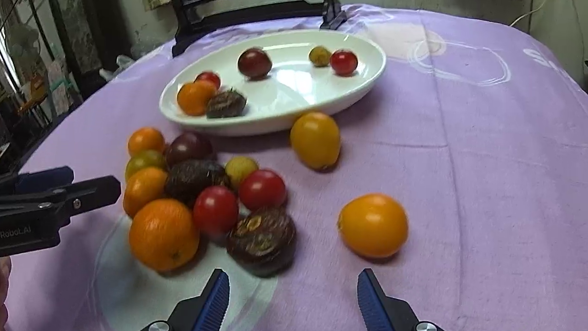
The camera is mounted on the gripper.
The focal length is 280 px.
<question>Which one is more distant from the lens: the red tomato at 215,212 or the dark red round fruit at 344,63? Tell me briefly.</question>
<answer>Looks like the dark red round fruit.</answer>
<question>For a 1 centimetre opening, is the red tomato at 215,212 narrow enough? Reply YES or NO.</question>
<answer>NO</answer>
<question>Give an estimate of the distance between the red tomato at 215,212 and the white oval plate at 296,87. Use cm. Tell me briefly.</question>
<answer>Roughly 19.4 centimetres in a straight line.</answer>
